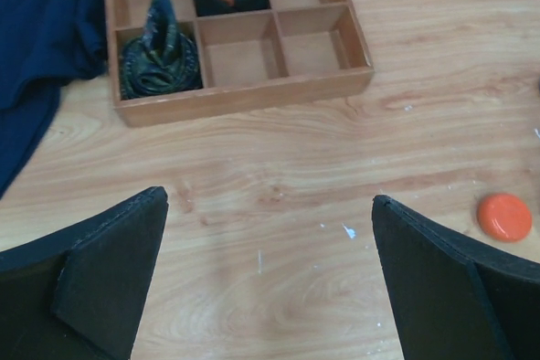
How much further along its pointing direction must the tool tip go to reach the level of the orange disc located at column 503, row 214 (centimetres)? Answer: The orange disc located at column 503, row 214 is 10.2 centimeters ahead.
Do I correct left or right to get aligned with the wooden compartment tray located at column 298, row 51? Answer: Right, that's it.
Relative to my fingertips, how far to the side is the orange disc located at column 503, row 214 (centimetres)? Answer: 22.9 centimeters right.
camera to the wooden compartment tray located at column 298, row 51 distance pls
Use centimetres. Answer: Maybe 41.7 centimeters.
